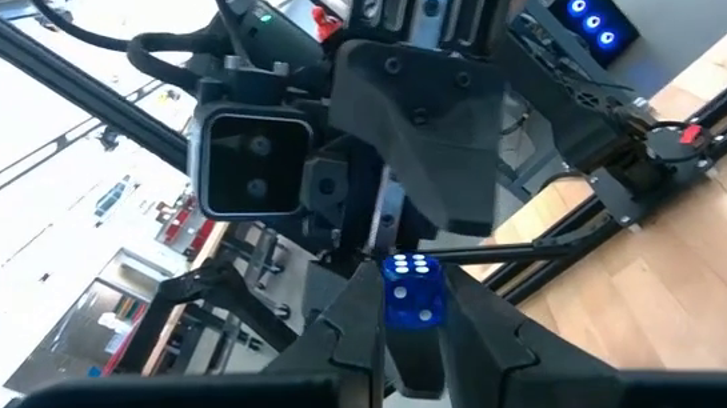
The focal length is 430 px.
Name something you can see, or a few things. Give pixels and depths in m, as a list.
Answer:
- small blue die (414, 310): 0.098 m

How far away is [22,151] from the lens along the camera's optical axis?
3395 mm

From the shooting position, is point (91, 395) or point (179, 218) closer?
point (91, 395)

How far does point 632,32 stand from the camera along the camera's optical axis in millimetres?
2146

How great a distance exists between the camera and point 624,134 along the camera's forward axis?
1.685 feet

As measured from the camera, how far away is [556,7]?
217.5 cm

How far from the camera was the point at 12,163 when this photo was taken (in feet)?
10.995

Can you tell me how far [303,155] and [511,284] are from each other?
22.91 inches

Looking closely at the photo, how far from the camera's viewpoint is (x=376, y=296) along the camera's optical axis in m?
0.085

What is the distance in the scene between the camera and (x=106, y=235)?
4.820 m

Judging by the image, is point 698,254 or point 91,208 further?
point 91,208

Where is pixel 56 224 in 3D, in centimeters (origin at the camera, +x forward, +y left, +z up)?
(455.3, 320.4, -21.8)

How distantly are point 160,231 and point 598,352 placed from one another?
5.274m

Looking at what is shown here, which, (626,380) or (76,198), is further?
(76,198)

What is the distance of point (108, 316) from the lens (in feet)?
15.159

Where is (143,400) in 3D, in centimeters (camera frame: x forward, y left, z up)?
(3.5, 1.8, -1.6)

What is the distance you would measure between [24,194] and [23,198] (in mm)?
43

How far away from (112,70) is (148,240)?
206.6cm
